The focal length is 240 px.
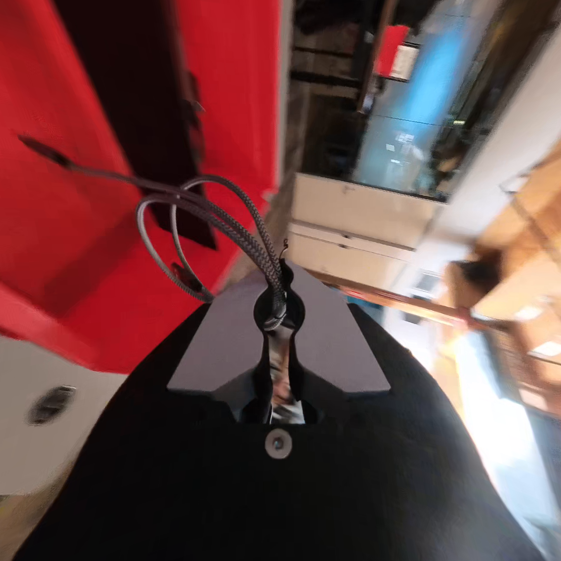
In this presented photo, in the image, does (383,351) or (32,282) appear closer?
(383,351)

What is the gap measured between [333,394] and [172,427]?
1.64 inches

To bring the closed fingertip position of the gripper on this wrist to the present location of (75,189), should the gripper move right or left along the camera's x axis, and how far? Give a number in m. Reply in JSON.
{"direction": "left", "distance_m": 0.161}

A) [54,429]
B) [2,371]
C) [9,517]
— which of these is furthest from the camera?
[9,517]

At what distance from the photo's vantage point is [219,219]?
4.10 inches

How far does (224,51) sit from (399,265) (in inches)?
196.44

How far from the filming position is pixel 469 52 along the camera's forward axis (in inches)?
101.77

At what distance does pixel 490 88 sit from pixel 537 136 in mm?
805

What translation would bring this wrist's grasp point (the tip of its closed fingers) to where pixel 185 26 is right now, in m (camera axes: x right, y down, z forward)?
(-0.092, -0.234, 0.077)

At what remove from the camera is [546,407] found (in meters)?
2.095

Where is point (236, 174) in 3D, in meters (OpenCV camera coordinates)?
(-0.064, -0.152, 0.339)

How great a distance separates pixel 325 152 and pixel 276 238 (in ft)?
5.093

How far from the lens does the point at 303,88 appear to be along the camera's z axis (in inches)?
120.51

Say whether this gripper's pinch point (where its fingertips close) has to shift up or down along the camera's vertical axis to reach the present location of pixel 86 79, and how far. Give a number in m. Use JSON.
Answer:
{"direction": "up", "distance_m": 0.130}

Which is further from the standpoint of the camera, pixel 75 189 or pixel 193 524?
pixel 75 189

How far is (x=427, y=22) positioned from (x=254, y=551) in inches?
160.54

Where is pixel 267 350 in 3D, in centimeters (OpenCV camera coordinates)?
(-0.4, 2.3, 7.6)

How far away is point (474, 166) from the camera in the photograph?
3.192 meters

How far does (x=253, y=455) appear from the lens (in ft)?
0.159

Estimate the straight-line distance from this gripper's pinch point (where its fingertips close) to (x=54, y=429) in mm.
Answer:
274

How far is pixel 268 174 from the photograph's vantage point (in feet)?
1.070

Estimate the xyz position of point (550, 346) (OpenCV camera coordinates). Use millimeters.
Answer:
(2952, 725, 2578)

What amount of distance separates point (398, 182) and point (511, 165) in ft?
4.328

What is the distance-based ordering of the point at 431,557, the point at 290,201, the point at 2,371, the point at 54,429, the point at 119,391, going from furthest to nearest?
the point at 290,201, the point at 54,429, the point at 2,371, the point at 119,391, the point at 431,557

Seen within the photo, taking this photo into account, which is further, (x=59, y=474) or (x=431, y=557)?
(x=59, y=474)

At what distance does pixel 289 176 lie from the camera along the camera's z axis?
3620mm

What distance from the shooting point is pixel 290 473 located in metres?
0.046
